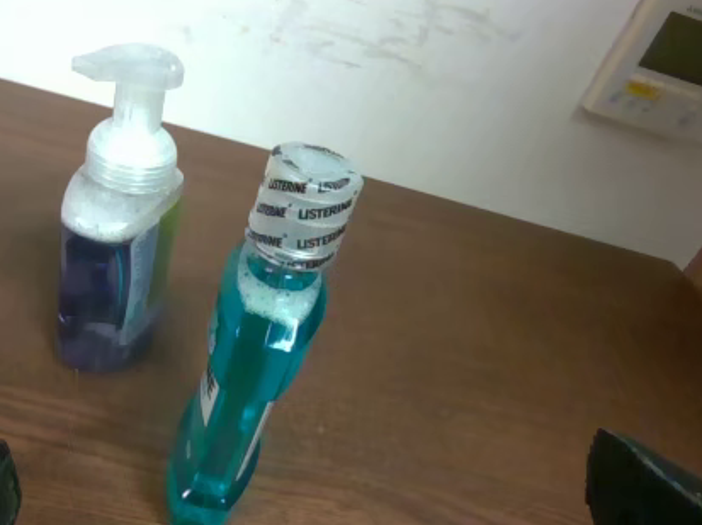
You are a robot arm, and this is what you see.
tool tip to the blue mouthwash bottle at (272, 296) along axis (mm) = 93
